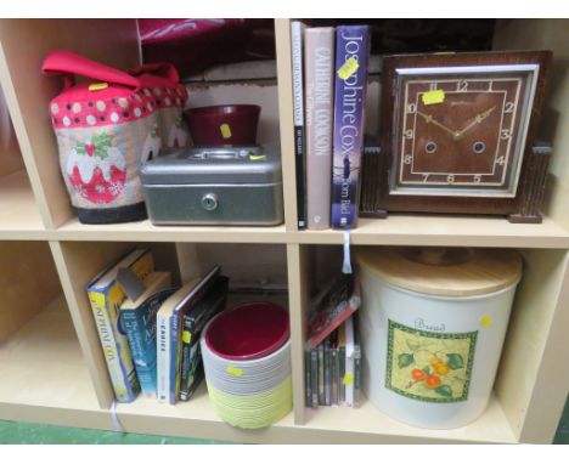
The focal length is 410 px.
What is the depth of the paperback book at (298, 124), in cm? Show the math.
Edges: (297, 20), (300, 228)
Physical size ≈ 30.3 cm
Size in the image = √((300 − 297)² + (228 − 20)²) = 208 px
Distance = focal length × physical size / size in the image = 410 × 30.3 / 208 = 59.7 cm
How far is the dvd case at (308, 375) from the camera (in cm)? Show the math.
Edges: (307, 350), (308, 407)
Physical size ≈ 11.7 cm
Size in the image = √((308 − 307)² + (407 − 350)²) = 57 px
Distance = focal length × physical size / size in the image = 410 × 11.7 / 57 = 84.2 cm
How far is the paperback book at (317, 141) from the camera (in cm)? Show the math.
Edges: (318, 27), (318, 229)
Physical size ≈ 29.8 cm
Size in the image = 229 − 27 = 202 px
Distance = focal length × physical size / size in the image = 410 × 29.8 / 202 = 60.5 cm
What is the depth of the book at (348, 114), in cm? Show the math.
Edges: (353, 25), (346, 229)
Physical size ≈ 30.1 cm
Size in the image = √((353 − 346)² + (229 − 25)²) = 204 px
Distance = focal length × physical size / size in the image = 410 × 30.1 / 204 = 60.5 cm
